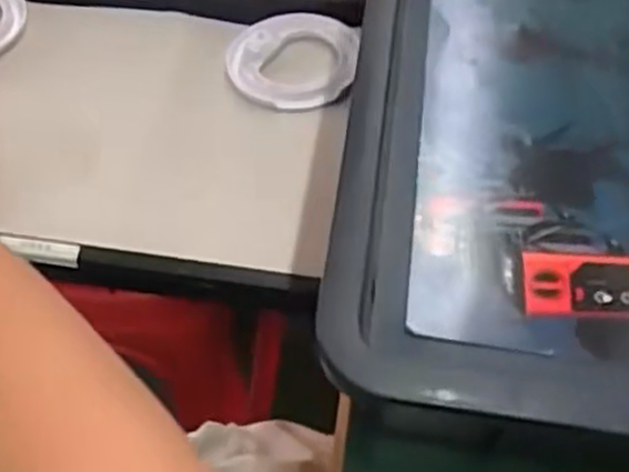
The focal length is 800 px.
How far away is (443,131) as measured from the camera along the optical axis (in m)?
0.44

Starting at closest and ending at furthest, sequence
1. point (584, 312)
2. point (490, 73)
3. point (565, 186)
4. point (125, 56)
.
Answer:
1. point (584, 312)
2. point (565, 186)
3. point (490, 73)
4. point (125, 56)

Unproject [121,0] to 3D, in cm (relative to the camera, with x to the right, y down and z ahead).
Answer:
(-21.0, -25.6, 83.2)

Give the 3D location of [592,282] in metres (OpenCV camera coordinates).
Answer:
(0.129, 0.020, 0.382)

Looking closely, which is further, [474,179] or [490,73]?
[490,73]

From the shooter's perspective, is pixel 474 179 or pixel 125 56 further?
pixel 125 56

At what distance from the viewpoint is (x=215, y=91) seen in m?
0.76

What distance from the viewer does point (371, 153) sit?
332 mm

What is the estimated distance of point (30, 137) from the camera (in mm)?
746

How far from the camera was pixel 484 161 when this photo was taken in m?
0.42

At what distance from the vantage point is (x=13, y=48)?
2.615ft

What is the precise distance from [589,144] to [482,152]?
56 millimetres

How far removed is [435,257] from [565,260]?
0.06 metres

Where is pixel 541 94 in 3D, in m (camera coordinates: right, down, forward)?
(0.129, -0.081, 0.452)

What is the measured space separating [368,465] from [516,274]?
11.0cm

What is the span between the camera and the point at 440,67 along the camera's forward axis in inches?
18.56

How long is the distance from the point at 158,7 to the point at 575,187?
0.57 m

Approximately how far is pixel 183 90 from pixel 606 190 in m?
0.46

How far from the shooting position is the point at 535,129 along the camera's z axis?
0.44 metres

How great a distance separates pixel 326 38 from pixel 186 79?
0.15m

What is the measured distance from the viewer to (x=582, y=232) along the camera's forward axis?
397mm

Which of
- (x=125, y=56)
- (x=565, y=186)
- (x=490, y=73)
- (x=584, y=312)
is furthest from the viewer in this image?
(x=125, y=56)

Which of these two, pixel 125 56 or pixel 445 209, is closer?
pixel 445 209
